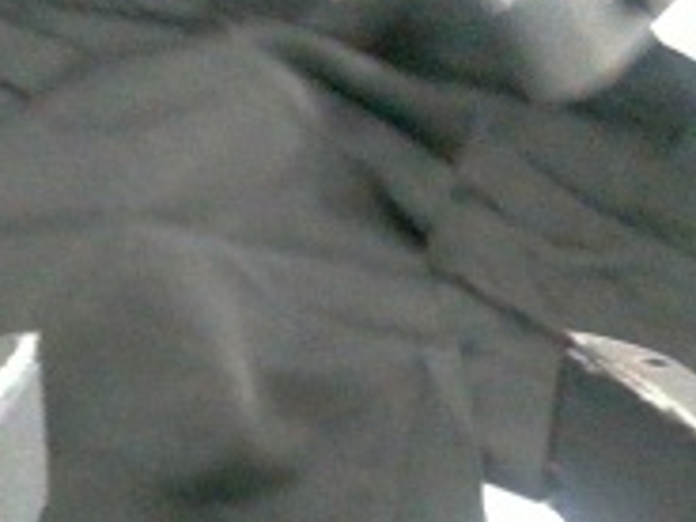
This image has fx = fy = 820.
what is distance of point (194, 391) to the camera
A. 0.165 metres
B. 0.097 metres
A

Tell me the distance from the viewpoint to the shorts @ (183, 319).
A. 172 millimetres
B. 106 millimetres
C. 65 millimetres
A

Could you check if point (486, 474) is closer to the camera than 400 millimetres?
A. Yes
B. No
A

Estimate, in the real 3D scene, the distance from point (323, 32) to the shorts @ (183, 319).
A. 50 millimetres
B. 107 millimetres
B

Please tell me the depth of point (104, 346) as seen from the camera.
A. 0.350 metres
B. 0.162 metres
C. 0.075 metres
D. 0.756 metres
B

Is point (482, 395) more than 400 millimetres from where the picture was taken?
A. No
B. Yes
A

